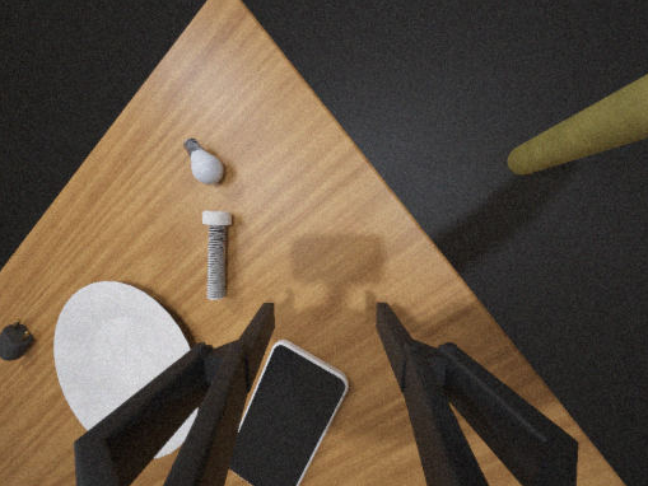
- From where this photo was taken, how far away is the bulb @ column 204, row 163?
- Close to 23.1 centimetres.
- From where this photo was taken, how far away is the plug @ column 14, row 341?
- Close to 33.4 centimetres.
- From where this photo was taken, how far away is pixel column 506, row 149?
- Close to 83.3 centimetres.
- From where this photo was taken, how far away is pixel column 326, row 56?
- Close to 94.4 centimetres.
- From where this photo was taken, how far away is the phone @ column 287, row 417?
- Close to 25.5 centimetres.
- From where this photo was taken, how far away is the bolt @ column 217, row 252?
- Close to 24.5 centimetres.
